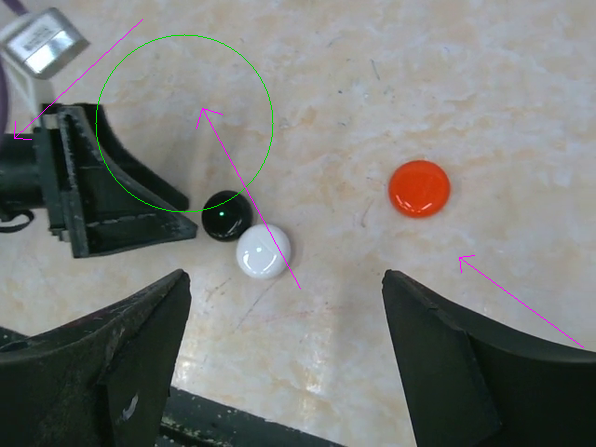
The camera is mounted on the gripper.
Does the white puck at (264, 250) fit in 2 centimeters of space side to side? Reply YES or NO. NO
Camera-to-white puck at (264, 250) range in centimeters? roughly 31.6 centimeters
